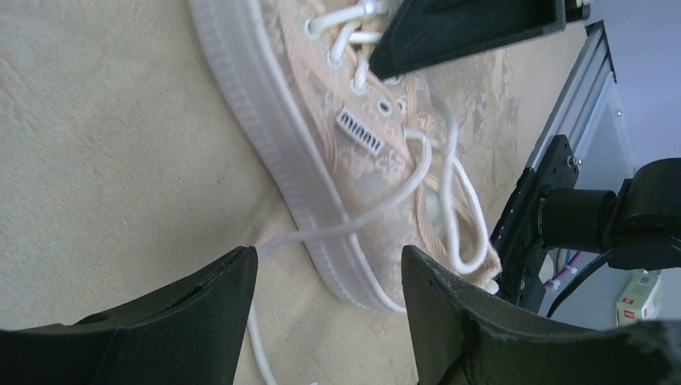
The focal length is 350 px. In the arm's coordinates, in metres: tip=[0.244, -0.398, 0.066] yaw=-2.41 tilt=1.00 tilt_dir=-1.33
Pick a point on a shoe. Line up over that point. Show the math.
Shoe: at (332, 122)
Where the gripper would land: (274, 241)
Error right in the image ≈ 0.001 m
Error up in the image ≈ 0.057 m
Image right, in the arm's axes = (cos(yaw), sin(yaw)) = (cos(-2.41), sin(-2.41)) = (-0.744, -0.668)
Image up, in the arm's axes = (-sin(yaw), cos(yaw)) = (0.668, -0.744)
Move = error right * image right + error up * image up = 0.001 * (-0.744, -0.668) + 0.057 * (0.668, -0.744) = (0.037, -0.043) m
Target = tip + move = (0.244, -0.398) + (0.037, -0.043) = (0.281, -0.441) m
Length of the move = sqrt(0.037^2 + (-0.043)^2) = 0.057 m
Lined up before the move (within 0.02 m)? 0.057 >= 0.02, so no
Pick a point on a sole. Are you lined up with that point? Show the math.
Sole: at (228, 20)
Where the gripper would land: (274, 241)
Error right in the image ≈ -0.038 m
Error up in the image ≈ 0.096 m
Image right, in the arm's axes = (cos(yaw), sin(yaw)) = (cos(-2.41), sin(-2.41)) = (-0.744, -0.668)
Image up, in the arm's axes = (-sin(yaw), cos(yaw)) = (0.668, -0.744)
Move = error right * image right + error up * image up = -0.038 * (-0.744, -0.668) + 0.096 * (0.668, -0.744) = (0.092, -0.046) m
Target = tip + move = (0.244, -0.398) + (0.092, -0.046) = (0.336, -0.444) m
Length of the move = sqrt(0.092^2 + (-0.046)^2) = 0.103 m
Lined up (within 0.02 m)? 0.103 >= 0.02, so no
